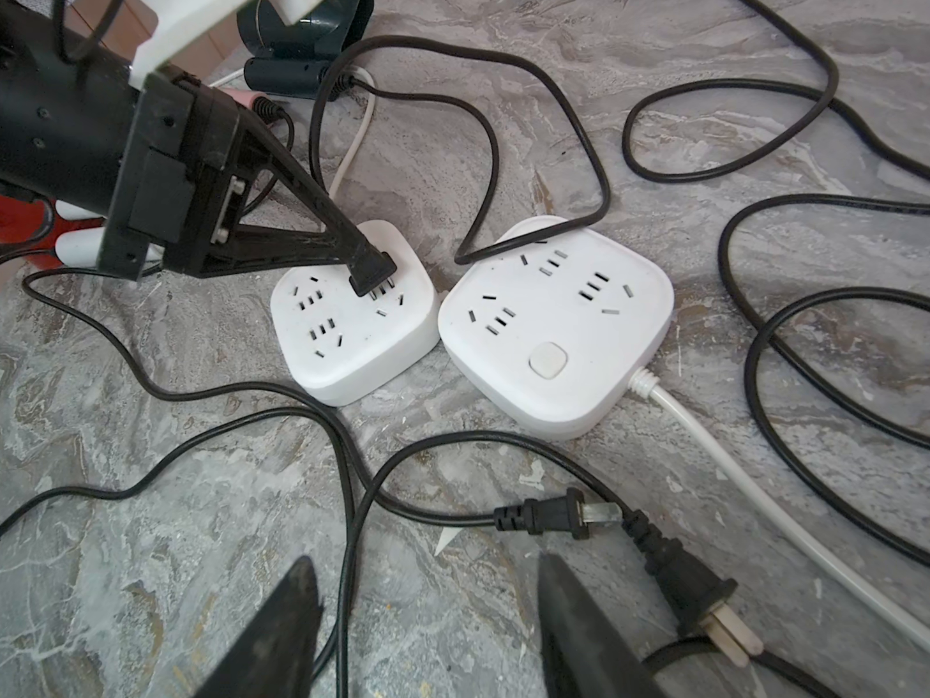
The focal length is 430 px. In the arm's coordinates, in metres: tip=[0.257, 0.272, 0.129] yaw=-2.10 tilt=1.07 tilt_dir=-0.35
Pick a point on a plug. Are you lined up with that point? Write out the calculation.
Plug: pixel (563, 513)
Spot straight below the gripper: (514, 608)
Error right in the picture ≈ 0.027 m
Error up in the picture ≈ 0.031 m
Picture right, in the arm's axes = (cos(yaw), sin(yaw)) = (cos(-2.10), sin(-2.10)) = (-0.505, -0.863)
Picture up, in the arm's axes = (-sin(yaw), cos(yaw)) = (0.863, -0.505)
Move = error right * picture right + error up * picture up = 0.027 * (-0.505, -0.863) + 0.031 * (0.863, -0.505) = (0.013, -0.039) m
Target = tip + move = (0.257, 0.272) + (0.013, -0.039) = (0.270, 0.233) m
Length of the move = sqrt(0.013^2 + (-0.039)^2) = 0.041 m
Lined up (within 0.02 m)? 0.041 >= 0.02, so no
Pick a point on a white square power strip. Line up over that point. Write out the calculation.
White square power strip: pixel (555, 316)
Spot straight below the gripper: (514, 608)
Error right in the picture ≈ 0.037 m
Error up in the picture ≈ 0.117 m
Picture right, in the arm's axes = (cos(yaw), sin(yaw)) = (cos(-2.10), sin(-2.10)) = (-0.505, -0.863)
Picture up, in the arm's axes = (-sin(yaw), cos(yaw)) = (0.863, -0.505)
Move = error right * picture right + error up * picture up = 0.037 * (-0.505, -0.863) + 0.117 * (0.863, -0.505) = (0.082, -0.091) m
Target = tip + move = (0.257, 0.272) + (0.082, -0.091) = (0.339, 0.181) m
Length of the move = sqrt(0.082^2 + (-0.091)^2) = 0.122 m
Already lined up (within 0.02 m)? 0.122 >= 0.02, so no
